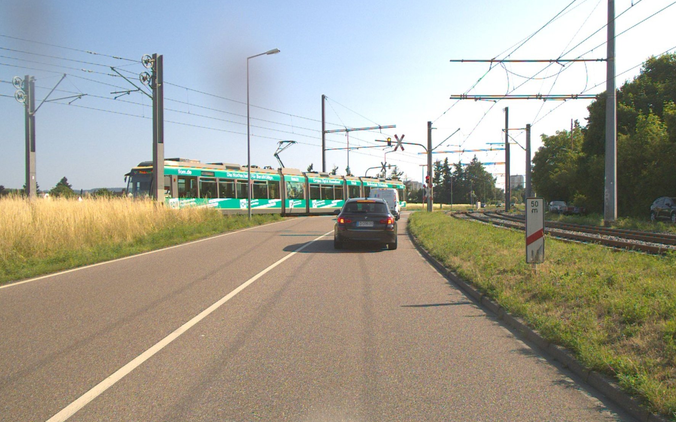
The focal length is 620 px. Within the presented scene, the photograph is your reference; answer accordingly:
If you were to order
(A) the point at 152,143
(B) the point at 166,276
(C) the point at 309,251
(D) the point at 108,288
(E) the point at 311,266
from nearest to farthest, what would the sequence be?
(D) the point at 108,288 → (B) the point at 166,276 → (E) the point at 311,266 → (C) the point at 309,251 → (A) the point at 152,143

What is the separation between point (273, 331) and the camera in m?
7.00

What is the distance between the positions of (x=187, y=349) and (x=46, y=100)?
29.7 m

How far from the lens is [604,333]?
5.83 metres

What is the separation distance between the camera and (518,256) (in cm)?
1166

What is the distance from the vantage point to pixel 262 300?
906cm

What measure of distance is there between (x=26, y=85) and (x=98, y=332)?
2955 centimetres

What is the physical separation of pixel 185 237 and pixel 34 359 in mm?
15236

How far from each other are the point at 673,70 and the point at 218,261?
50.4 meters

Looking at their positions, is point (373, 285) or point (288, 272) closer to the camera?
point (373, 285)

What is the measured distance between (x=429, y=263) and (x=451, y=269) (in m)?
2.03

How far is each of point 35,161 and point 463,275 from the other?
27.8 metres

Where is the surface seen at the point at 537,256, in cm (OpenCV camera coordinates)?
(312, 69, 955)

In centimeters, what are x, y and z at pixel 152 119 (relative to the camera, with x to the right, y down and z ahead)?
(-823, -386, 2747)

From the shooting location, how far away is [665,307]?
608 centimetres

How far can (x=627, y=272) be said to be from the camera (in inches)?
303

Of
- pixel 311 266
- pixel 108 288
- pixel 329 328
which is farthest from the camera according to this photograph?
pixel 311 266

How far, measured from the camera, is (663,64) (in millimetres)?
51418

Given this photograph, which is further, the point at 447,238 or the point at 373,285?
the point at 447,238

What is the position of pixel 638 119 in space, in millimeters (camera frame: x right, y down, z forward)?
(21171, -6131, 42882)

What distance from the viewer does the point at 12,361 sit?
5.84m

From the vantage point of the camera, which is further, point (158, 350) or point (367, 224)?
point (367, 224)

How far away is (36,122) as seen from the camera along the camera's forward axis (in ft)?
107
